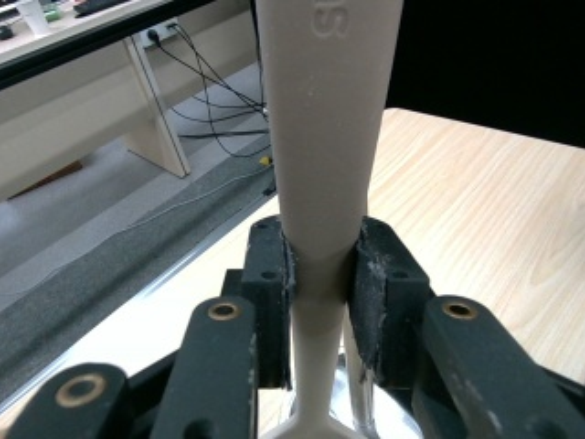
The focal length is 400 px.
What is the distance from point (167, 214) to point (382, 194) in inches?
46.24

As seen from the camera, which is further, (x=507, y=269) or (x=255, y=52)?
(x=255, y=52)

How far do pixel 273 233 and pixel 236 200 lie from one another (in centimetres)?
149.6

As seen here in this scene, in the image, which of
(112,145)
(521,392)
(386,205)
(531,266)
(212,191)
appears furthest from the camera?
(112,145)

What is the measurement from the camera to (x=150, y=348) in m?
0.428

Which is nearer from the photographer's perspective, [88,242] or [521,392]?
[521,392]

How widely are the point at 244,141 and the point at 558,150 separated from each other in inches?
58.61

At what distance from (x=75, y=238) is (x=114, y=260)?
249mm

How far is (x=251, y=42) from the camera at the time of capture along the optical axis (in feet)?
5.771

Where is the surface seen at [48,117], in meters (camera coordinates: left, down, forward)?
(0.784, -0.326, 1.254)

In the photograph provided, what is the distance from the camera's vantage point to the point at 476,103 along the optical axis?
0.972 m

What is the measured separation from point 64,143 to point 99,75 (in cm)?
25.7

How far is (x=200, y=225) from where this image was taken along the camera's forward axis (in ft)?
4.872

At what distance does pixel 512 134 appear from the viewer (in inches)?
24.36

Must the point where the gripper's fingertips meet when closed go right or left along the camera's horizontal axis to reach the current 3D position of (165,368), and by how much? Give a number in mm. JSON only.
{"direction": "left", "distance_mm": 30}

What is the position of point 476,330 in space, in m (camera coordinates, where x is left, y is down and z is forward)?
(-0.031, 0.018, 0.066)

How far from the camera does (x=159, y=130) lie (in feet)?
5.324

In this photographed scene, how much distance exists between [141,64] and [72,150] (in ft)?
1.275

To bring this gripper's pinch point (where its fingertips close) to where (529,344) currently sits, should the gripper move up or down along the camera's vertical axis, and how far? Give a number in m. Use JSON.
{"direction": "down", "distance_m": 0.109}

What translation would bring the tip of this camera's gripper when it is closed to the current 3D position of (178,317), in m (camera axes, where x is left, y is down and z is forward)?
(0.139, 0.105, 0.341)

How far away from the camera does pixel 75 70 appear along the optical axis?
1259 millimetres

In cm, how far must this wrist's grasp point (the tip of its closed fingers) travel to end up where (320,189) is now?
3.7

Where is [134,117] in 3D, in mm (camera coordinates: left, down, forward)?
(595, -381, 1479)

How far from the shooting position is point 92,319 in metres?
1.223

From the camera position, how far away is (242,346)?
0.206 feet

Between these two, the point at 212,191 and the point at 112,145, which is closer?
the point at 212,191

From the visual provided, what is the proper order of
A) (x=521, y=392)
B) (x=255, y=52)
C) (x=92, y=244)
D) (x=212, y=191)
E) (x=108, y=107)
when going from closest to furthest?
(x=521, y=392)
(x=108, y=107)
(x=92, y=244)
(x=212, y=191)
(x=255, y=52)
